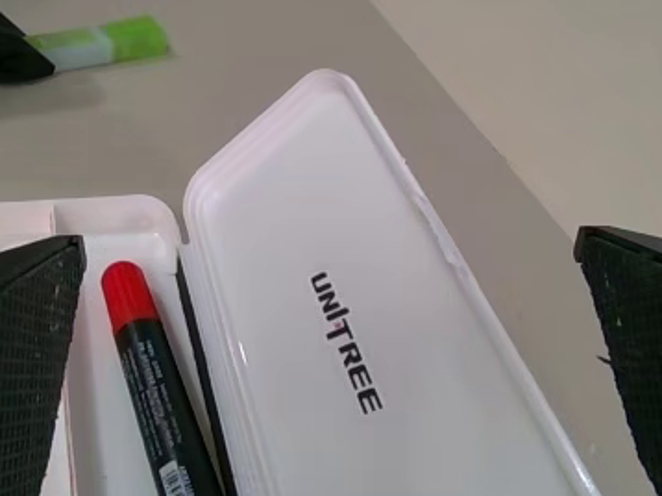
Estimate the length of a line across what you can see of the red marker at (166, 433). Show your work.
Real size ~ 1.8 cm
Edge pixels: (143, 441), (196, 425)
Size in pixels = sqrt((196 - 143)**2 + (441 - 425)**2) = 55 px
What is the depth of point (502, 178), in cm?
38.6
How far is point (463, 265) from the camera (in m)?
0.211
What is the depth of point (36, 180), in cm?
34.1
